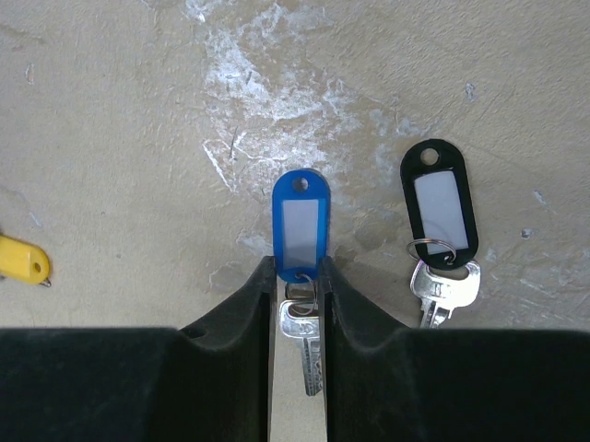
How far does the blue plastic key tag at (301, 191) extend at its longest?
Probably 4.7 cm.

The black plastic key tag at (435, 183): how long?
Probably 4.8 cm.

Depth check: which is nearer the camera, the yellow key or the black plastic key tag at (435, 183)?
The closer one is the black plastic key tag.

